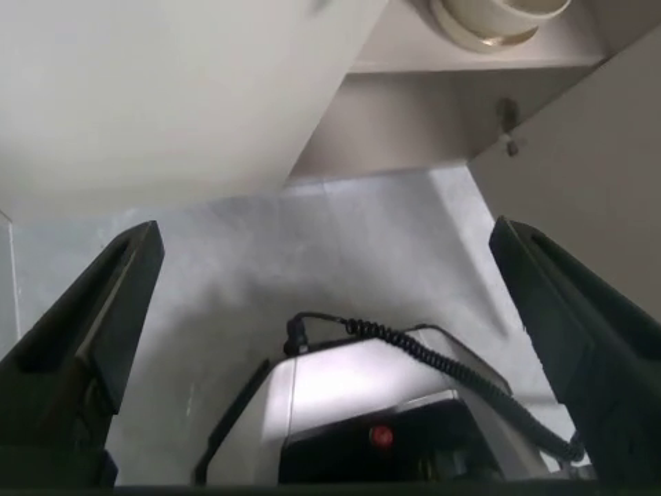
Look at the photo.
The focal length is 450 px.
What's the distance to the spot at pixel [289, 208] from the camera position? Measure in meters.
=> 0.837 meters.
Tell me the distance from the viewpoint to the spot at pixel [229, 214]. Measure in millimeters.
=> 794 millimeters.
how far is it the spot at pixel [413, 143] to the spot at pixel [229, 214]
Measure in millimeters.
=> 350 millimeters.
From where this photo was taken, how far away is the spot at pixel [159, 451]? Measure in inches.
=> 26.7 inches.
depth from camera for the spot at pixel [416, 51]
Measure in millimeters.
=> 491 millimeters.
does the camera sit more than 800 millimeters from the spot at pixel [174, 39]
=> Nope.
